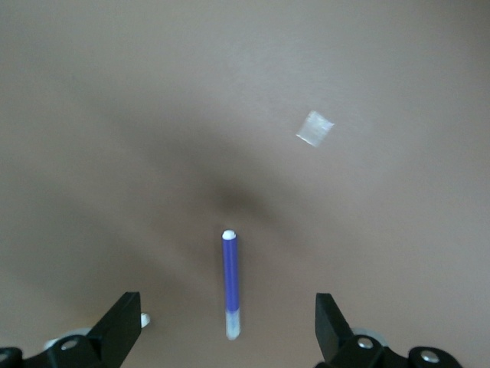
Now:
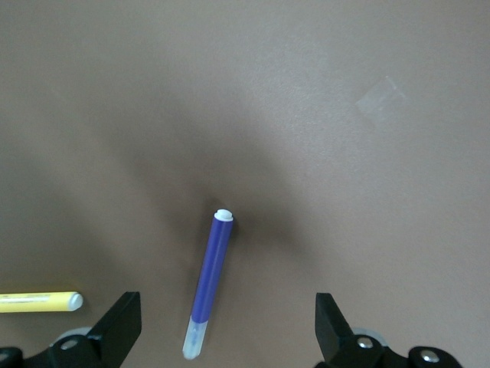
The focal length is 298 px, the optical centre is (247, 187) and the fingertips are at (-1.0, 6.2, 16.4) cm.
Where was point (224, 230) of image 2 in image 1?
[231, 246]
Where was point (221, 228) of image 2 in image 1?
[229, 244]
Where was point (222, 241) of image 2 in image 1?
[232, 253]
